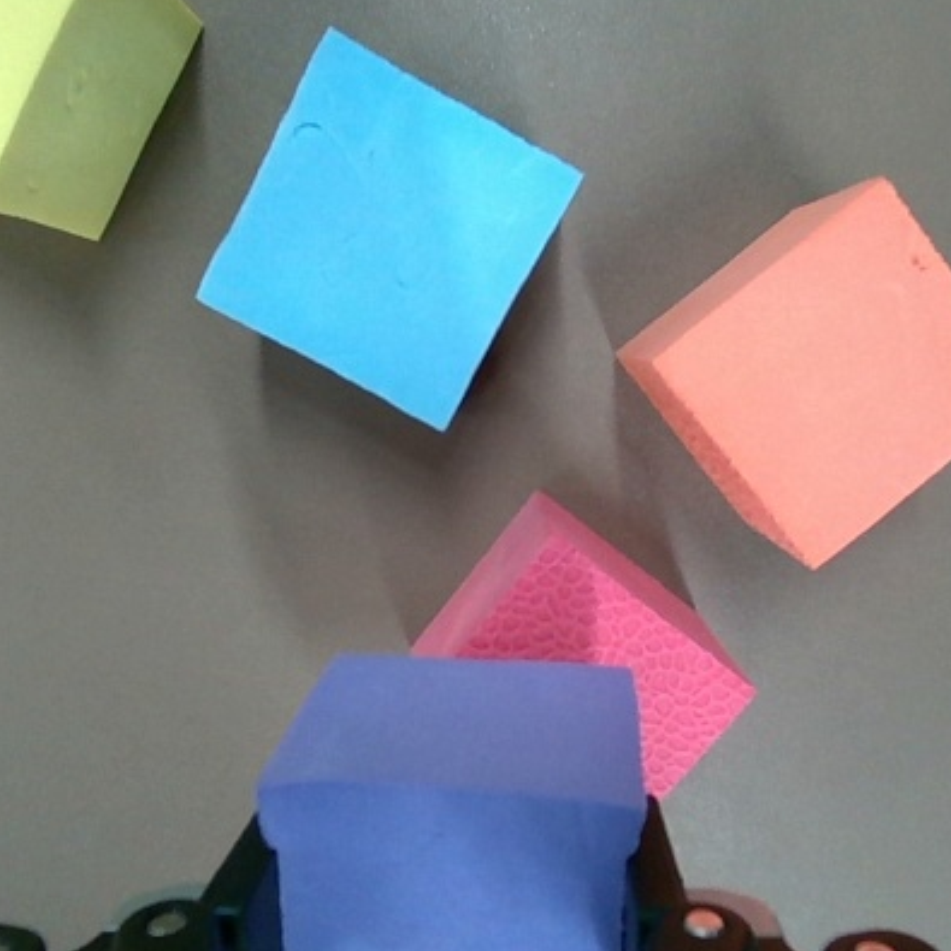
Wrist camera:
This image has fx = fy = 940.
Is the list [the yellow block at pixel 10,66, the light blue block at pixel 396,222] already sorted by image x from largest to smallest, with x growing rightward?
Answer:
no
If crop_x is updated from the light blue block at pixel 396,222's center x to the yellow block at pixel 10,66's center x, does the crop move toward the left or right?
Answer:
left
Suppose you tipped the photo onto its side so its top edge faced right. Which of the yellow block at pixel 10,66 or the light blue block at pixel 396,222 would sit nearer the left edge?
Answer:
the light blue block
